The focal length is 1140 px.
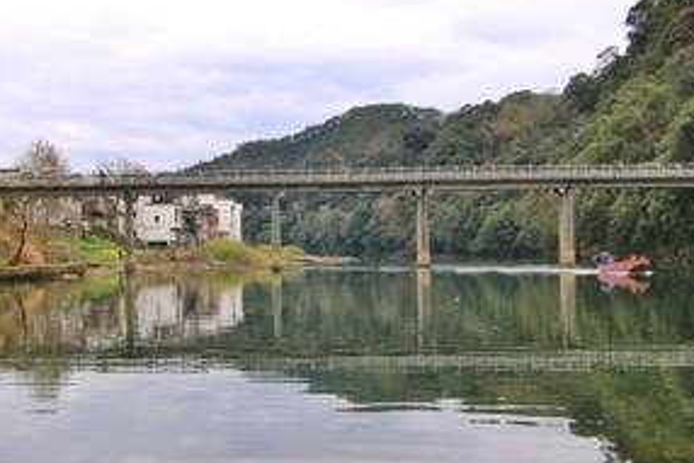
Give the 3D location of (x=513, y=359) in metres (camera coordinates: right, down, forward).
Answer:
(3.05, 2.40, 21.65)

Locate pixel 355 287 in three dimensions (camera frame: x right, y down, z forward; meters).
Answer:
(0.39, 2.86, 58.74)

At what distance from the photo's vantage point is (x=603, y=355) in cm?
2226

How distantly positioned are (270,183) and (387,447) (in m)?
67.6

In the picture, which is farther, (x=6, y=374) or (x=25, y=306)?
(x=25, y=306)

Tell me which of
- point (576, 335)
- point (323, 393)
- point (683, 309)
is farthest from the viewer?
point (683, 309)

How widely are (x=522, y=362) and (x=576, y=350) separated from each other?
245cm

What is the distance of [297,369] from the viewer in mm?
20655

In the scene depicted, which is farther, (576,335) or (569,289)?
(569,289)

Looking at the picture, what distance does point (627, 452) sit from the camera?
12.4 metres

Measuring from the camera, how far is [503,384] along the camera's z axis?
1817cm

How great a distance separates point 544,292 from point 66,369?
98.1ft

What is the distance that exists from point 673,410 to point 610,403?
97 cm

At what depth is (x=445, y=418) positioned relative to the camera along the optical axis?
14717 millimetres

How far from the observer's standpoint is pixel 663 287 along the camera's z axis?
167ft

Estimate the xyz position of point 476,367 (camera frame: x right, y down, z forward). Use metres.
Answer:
(2.27, 2.41, 20.59)

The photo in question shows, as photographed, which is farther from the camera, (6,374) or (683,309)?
(683,309)

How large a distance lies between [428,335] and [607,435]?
46.1ft

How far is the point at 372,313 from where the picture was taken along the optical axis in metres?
36.7

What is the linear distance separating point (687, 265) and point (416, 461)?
70.9 meters

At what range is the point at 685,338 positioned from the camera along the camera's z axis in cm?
2542

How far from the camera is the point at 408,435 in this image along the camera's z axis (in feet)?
43.9

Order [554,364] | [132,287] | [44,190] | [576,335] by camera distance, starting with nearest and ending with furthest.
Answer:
[554,364] → [576,335] → [132,287] → [44,190]
